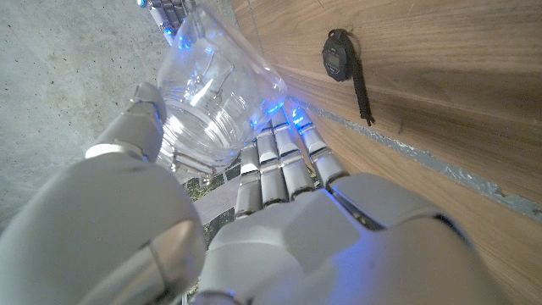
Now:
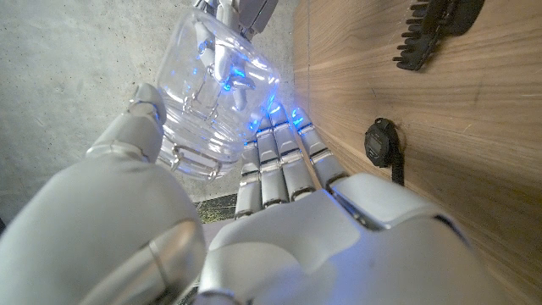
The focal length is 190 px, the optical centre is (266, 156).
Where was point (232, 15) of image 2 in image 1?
out of view
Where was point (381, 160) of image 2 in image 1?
[342, 74]
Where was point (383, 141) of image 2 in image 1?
[340, 53]
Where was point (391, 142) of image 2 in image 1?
[347, 51]
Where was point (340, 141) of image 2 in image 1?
[301, 71]
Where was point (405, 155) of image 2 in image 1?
[361, 60]
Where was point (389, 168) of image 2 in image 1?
[351, 79]
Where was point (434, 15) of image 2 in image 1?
out of view
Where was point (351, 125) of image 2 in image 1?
[307, 50]
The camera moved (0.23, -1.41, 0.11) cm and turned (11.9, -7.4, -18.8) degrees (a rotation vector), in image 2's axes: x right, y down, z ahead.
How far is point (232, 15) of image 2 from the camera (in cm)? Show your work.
Match in image 1: out of view, so can't triangulate
Depth by eye ≈ 22.2 cm
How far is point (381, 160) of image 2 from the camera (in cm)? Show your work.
Match in image 1: (342, 74)
Lens distortion: small, but non-square pixels can throw off triangulation
Depth by eye ≈ 30.4 cm
